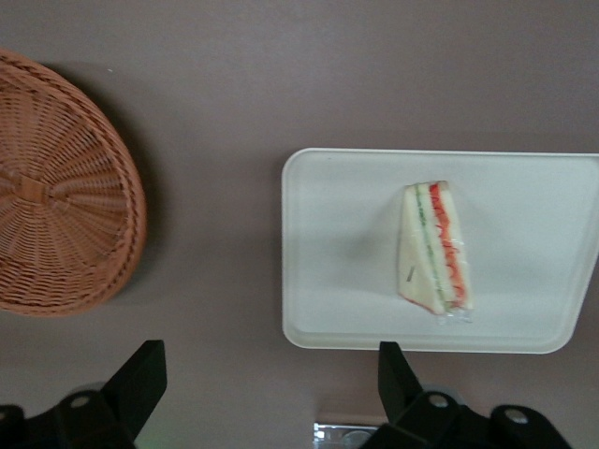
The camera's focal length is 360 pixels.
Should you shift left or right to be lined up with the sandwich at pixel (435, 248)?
That's right.

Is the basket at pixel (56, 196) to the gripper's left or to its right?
My answer: left.

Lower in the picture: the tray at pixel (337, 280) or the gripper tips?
In the picture, the gripper tips appear lower than the tray at pixel (337, 280).

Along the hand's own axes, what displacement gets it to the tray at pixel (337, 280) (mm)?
Measured from the fingertips in the end effector's frame, the tray at pixel (337, 280) lies 59 mm right, 61 mm down and 292 mm forward.

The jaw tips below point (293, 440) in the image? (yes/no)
No.

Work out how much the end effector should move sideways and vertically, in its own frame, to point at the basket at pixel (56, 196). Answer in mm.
The gripper should go 272 mm left and 47 mm up.

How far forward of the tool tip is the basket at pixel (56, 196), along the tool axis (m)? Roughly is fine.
It's 0.27 m.

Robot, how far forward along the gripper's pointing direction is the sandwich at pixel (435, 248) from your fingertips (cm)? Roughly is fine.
I'd say 22 cm.

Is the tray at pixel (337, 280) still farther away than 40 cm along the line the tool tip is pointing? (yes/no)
No.

